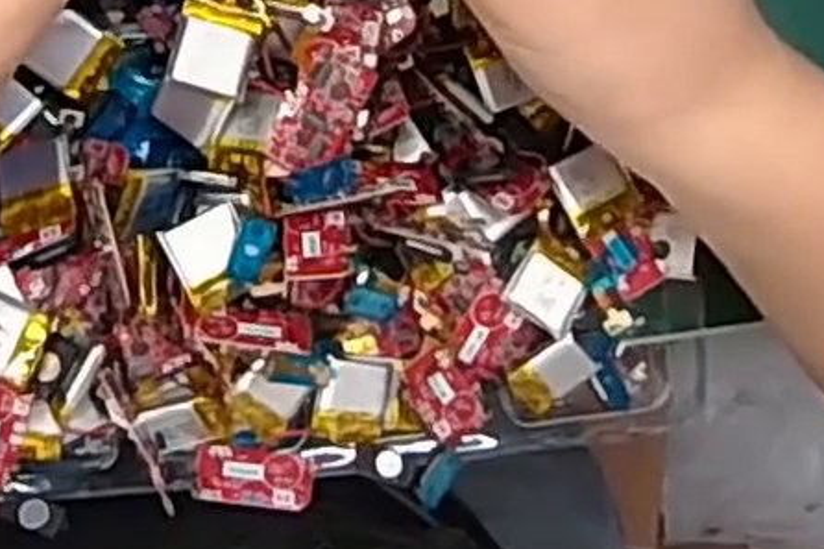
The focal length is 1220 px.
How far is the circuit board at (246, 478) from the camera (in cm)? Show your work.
Endpoints: (194, 471), (314, 484)
True size ≈ 3.0 cm
Size in the image = √((314 − 194)² + (484 − 471)²) = 121 px
Depth = focal length × true size ÷ size in the image = 1220 × 3.0 ÷ 121 = 30.2 cm
